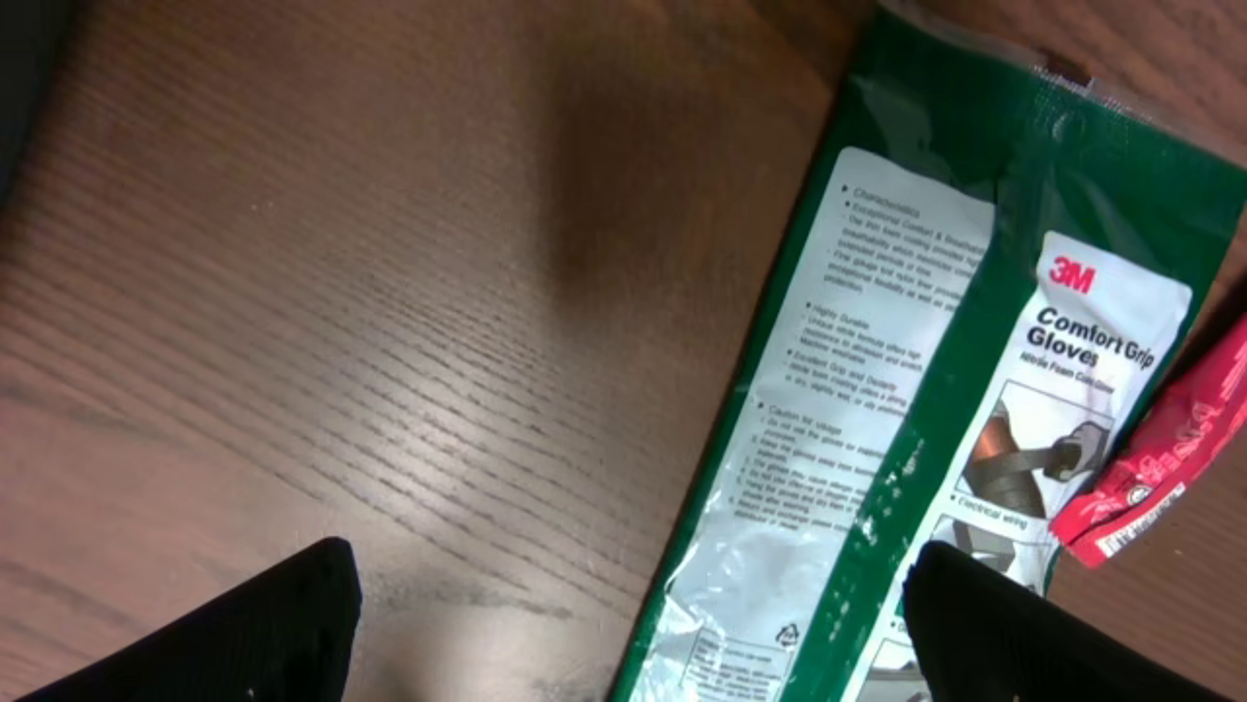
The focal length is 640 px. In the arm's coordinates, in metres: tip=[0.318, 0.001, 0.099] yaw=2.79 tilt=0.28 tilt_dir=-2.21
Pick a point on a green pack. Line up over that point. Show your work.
Green pack: at (1010, 231)
Where the gripper would land: (597, 393)
Gap right in the image ≈ 0.123 m
Gap up in the image ≈ 0.053 m
Image right, in the arm's axes = (cos(yaw), sin(yaw)) = (cos(2.79), sin(2.79)) = (-0.939, 0.344)
Image up, in the arm's axes = (-sin(yaw), cos(yaw)) = (-0.344, -0.939)
Move = gap right * image right + gap up * image up = 0.123 * (-0.939, 0.344) + 0.053 * (-0.344, -0.939) = (-0.134, -0.007) m
New position = tip + move = (0.318, 0.001) + (-0.134, -0.007) = (0.184, -0.006) m
Length of the move = sqrt((-0.134)^2 + (-0.007)^2) = 0.134 m
Lined up already (within 0.02 m)? 0.134 >= 0.02, so no
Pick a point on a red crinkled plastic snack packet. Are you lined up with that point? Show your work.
Red crinkled plastic snack packet: at (1197, 416)
Where the gripper would land: (597, 393)
Gap right in the image ≈ 0.191 m
Gap up in the image ≈ -0.004 m
Image right, in the arm's axes = (cos(yaw), sin(yaw)) = (cos(2.79), sin(2.79)) = (-0.939, 0.344)
Image up, in the arm's axes = (-sin(yaw), cos(yaw)) = (-0.344, -0.939)
Move = gap right * image right + gap up * image up = 0.191 * (-0.939, 0.344) + (-0.004) * (-0.344, -0.939) = (-0.178, 0.069) m
New position = tip + move = (0.318, 0.001) + (-0.178, 0.069) = (0.140, 0.070) m
Length of the move = sqrt((-0.178)^2 + 0.069^2) = 0.191 m
Lined up (within 0.02 m)? 0.191 >= 0.02, so no
